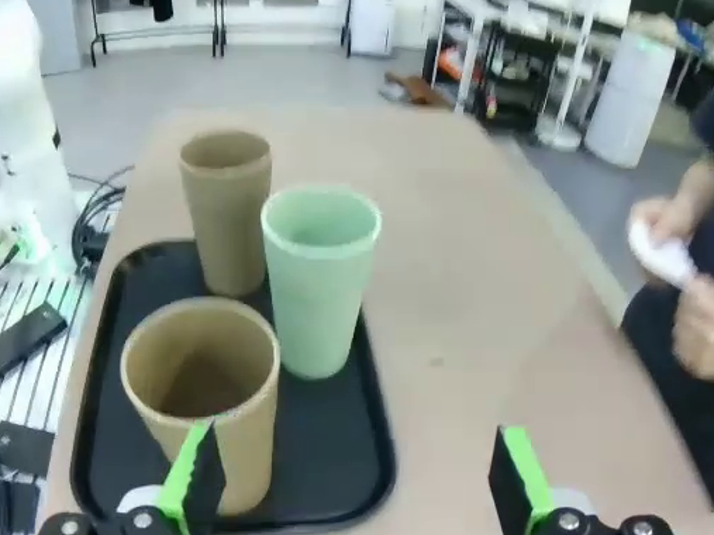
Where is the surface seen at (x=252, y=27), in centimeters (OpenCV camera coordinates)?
(-84.3, -201.7, 382.9)

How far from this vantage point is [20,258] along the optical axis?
0.691 metres

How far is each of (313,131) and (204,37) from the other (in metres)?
3.619

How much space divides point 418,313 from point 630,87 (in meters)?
2.764

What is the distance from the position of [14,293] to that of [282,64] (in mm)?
3330

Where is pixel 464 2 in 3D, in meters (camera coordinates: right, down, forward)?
(0.699, -1.705, 2.885)

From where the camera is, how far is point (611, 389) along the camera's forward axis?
471mm

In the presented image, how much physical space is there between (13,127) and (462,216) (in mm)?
646

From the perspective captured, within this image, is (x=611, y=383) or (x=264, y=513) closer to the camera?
(x=264, y=513)

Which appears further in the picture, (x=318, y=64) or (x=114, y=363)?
(x=318, y=64)

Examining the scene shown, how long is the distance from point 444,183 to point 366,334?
0.341 meters

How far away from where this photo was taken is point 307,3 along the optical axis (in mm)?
3766

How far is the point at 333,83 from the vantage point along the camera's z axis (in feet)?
10.991

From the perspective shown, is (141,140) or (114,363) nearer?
(114,363)

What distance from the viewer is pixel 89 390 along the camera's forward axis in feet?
1.298

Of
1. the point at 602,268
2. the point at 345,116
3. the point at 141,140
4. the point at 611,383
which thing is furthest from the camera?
the point at 141,140

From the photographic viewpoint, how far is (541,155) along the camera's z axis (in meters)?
2.866

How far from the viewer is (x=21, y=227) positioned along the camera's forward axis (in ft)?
2.212

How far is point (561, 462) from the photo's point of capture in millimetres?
403

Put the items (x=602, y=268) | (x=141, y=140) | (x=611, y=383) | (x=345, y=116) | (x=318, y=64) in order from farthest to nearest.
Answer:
1. (x=318, y=64)
2. (x=141, y=140)
3. (x=602, y=268)
4. (x=345, y=116)
5. (x=611, y=383)

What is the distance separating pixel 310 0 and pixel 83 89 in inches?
76.14

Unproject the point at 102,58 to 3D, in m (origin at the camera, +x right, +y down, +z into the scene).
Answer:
(-2.101, -1.790, 3.602)

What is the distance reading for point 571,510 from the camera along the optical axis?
0.303 ft
